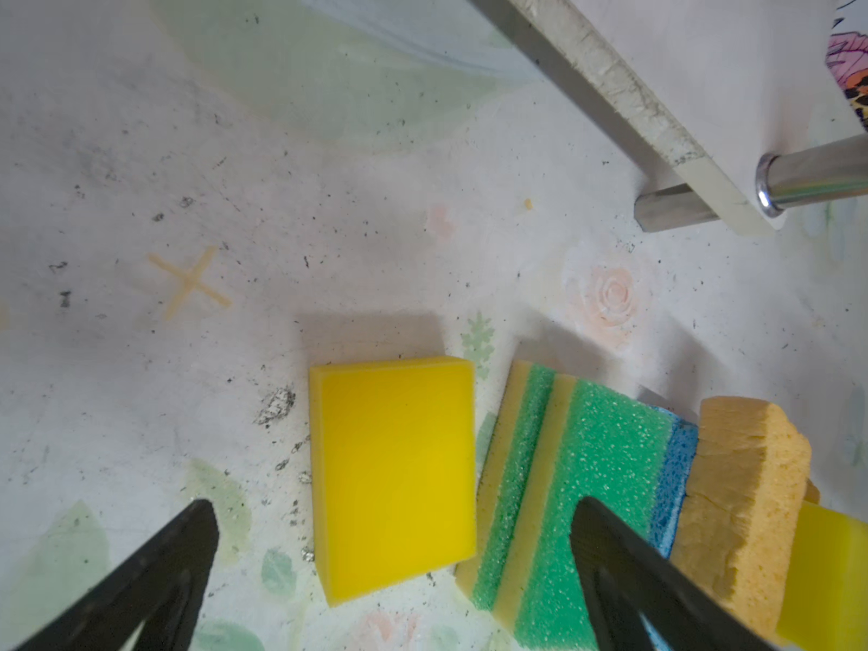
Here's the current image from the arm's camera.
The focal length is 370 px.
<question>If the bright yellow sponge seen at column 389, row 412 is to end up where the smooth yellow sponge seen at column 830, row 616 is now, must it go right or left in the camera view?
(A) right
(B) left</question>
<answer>A</answer>
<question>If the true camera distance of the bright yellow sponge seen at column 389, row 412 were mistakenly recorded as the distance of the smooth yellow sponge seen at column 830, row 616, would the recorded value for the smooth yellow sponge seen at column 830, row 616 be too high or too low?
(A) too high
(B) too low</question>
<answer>B</answer>
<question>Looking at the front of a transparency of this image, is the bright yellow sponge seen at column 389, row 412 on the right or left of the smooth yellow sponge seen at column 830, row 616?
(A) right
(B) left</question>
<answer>B</answer>
